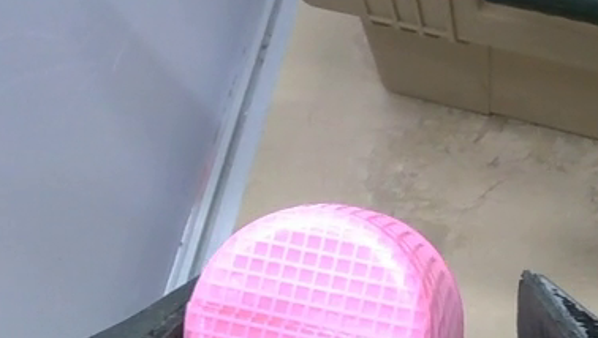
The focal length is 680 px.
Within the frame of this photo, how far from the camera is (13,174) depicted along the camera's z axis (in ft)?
1.53

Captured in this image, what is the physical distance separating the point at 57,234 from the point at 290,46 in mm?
290

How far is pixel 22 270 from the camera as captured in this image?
0.48m

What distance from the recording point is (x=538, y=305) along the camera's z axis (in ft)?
0.39

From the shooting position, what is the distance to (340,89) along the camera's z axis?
0.64 meters

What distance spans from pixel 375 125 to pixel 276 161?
9.5 centimetres

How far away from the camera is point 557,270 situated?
1.667ft

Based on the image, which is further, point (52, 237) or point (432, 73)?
point (432, 73)

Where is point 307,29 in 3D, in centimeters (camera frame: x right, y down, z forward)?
(1.2, -14.0, 68.8)

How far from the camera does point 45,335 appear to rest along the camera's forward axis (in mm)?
500

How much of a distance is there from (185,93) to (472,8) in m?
0.34

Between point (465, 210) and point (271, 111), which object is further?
point (271, 111)

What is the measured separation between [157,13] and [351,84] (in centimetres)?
18.0

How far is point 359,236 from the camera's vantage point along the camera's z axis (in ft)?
0.33

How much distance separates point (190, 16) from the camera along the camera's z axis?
0.64 meters

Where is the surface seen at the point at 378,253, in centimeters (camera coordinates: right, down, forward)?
(1.2, 1.2, 9.8)

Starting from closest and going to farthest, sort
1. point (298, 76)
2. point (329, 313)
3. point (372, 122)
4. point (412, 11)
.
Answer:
point (329, 313), point (412, 11), point (372, 122), point (298, 76)

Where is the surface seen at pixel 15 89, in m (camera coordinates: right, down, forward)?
(-0.175, -0.050, 0.463)

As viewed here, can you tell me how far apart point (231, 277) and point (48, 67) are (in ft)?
1.38

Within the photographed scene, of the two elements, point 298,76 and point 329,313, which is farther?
point 298,76

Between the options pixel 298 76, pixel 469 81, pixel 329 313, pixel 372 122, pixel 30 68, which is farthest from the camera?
pixel 298 76

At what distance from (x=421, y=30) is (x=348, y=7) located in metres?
0.05

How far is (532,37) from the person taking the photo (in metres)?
0.37
